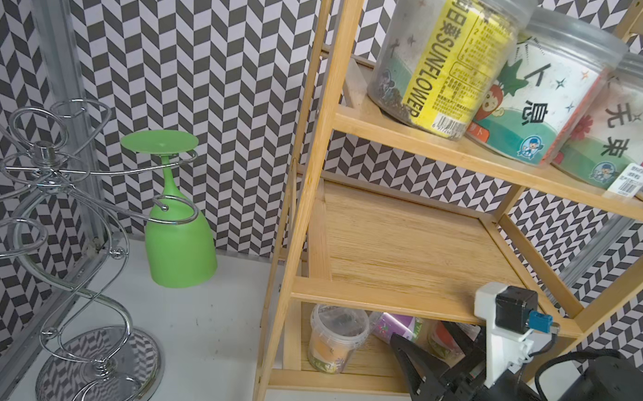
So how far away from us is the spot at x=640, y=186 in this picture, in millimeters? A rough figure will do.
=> 235
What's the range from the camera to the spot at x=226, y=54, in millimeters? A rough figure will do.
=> 556
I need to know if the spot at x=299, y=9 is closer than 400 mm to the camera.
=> No
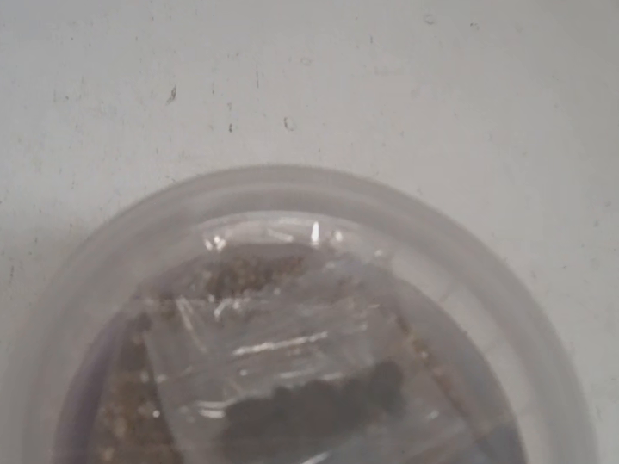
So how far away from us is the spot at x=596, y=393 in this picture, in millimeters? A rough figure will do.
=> 153
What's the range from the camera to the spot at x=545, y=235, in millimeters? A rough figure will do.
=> 180
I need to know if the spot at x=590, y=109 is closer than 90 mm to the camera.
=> No
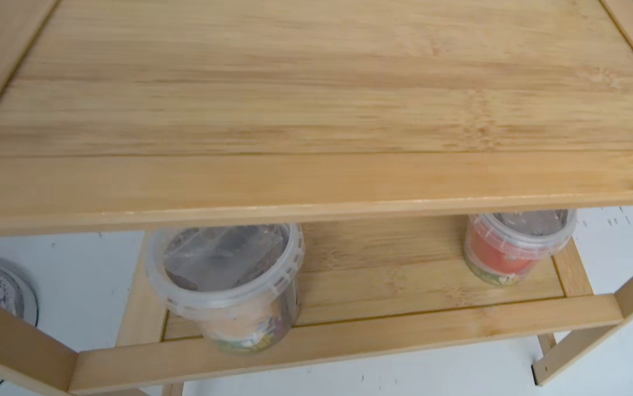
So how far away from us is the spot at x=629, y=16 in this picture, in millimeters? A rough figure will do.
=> 188
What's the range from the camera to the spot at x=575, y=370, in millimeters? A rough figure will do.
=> 375
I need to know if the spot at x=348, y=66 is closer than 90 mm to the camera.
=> No
